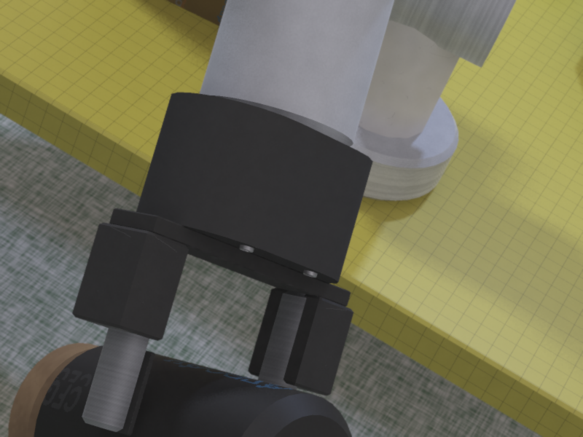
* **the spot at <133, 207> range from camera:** 2.3 m.
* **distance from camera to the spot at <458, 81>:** 1.3 m.
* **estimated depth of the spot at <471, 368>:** 1.1 m.
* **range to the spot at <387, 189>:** 1.2 m.
